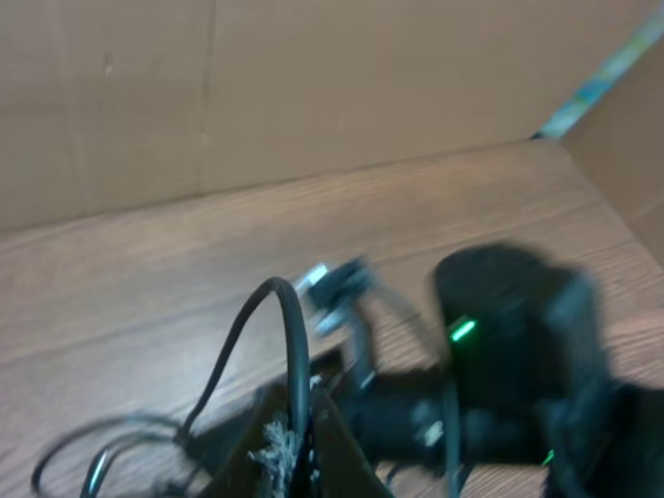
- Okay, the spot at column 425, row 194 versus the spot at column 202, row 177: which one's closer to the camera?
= spot at column 202, row 177
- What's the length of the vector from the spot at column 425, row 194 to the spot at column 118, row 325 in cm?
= 51.0
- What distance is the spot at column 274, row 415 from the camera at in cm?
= 7.7
